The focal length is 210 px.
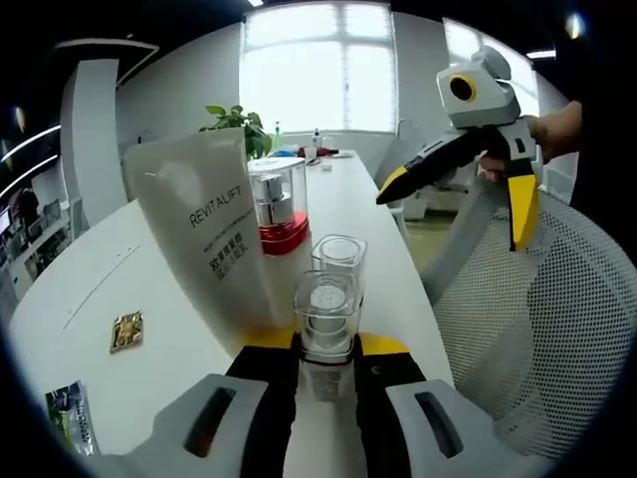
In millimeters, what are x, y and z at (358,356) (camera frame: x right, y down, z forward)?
(17, 55, 88)

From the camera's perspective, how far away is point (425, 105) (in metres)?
1.79

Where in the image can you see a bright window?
[317, 65]

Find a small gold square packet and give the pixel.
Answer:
[125, 331]

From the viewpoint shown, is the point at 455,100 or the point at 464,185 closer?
the point at 455,100

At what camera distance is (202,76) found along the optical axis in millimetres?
1704

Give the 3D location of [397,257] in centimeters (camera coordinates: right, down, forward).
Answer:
(11.7, 2.9, 31.6)

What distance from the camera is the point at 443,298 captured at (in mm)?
226

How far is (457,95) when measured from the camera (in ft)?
0.43

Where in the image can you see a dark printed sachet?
(62, 426)

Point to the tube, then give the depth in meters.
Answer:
(214, 234), 0.069 meters

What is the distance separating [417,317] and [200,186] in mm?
236

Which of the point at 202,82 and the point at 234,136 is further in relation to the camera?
the point at 202,82

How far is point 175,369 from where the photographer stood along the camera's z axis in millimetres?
144

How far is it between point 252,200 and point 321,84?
241.4cm

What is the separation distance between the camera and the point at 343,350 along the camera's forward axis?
0.09 meters

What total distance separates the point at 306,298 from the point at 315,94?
7.956ft

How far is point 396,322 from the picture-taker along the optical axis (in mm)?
209

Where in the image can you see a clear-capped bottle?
(325, 309)

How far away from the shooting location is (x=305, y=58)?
1686 millimetres

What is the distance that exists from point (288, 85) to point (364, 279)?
2403 mm

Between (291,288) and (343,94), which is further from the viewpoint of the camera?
(343,94)
